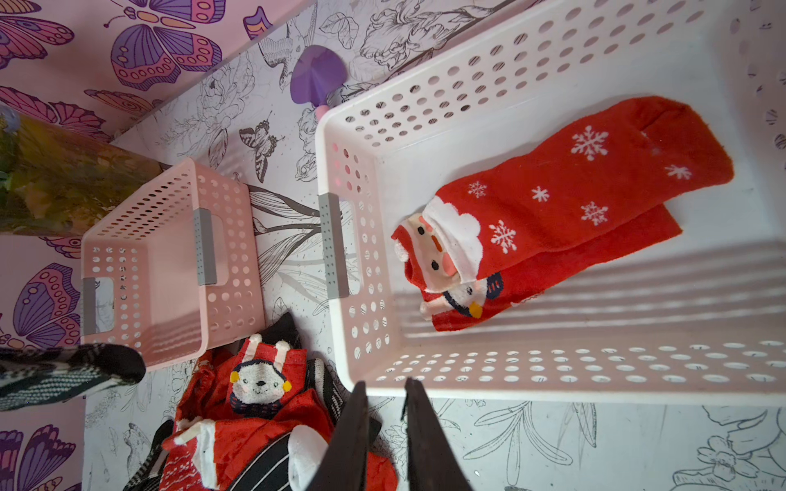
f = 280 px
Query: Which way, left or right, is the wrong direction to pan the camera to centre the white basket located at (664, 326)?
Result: left
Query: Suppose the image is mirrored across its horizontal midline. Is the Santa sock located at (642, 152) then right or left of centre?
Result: right
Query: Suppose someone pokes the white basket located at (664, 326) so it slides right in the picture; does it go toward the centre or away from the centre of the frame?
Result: away from the centre
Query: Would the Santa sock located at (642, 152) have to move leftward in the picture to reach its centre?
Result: yes
